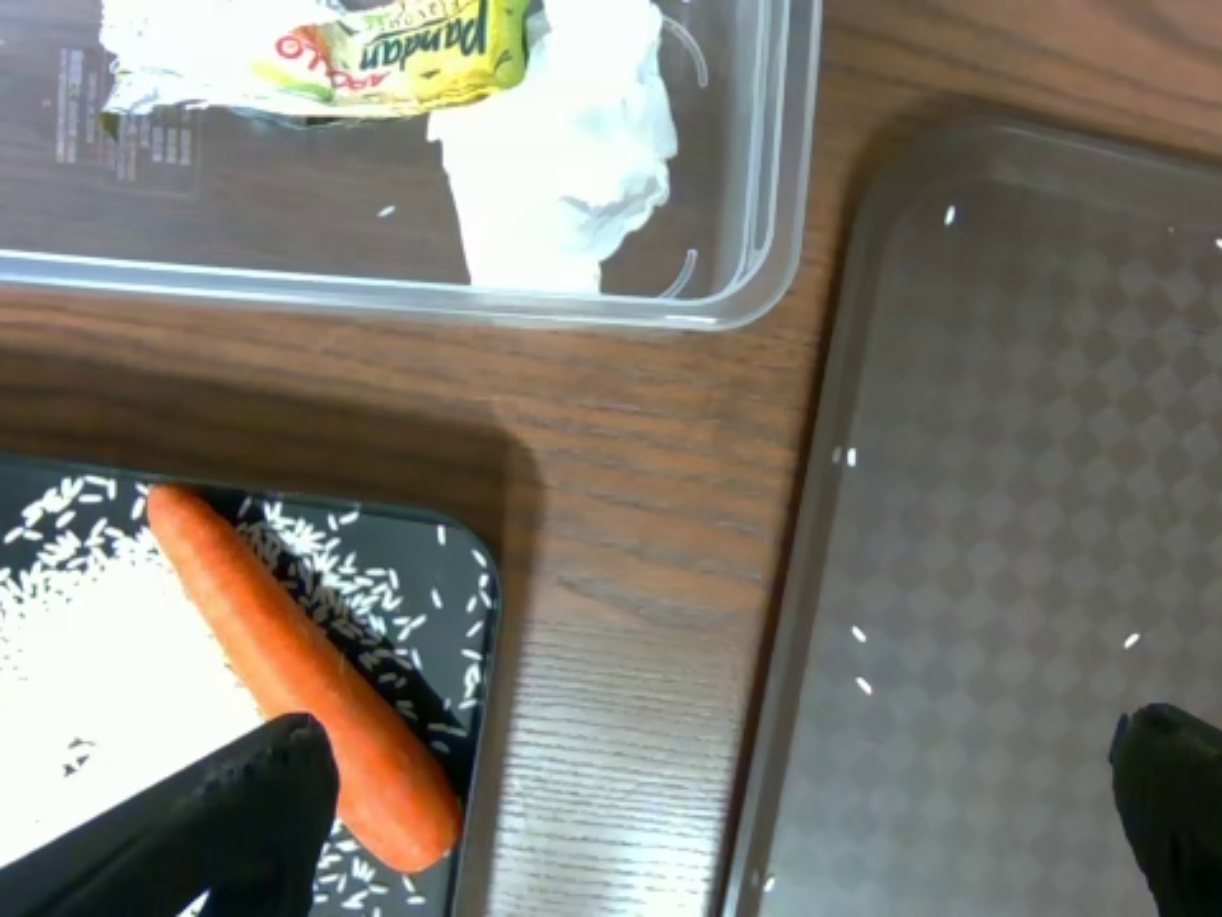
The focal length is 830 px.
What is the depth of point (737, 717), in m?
0.283
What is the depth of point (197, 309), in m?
0.262
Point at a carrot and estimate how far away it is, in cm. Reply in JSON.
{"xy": [395, 806], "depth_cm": 24.6}
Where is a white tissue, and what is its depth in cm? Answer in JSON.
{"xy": [558, 149], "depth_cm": 24.7}
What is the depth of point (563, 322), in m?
0.272
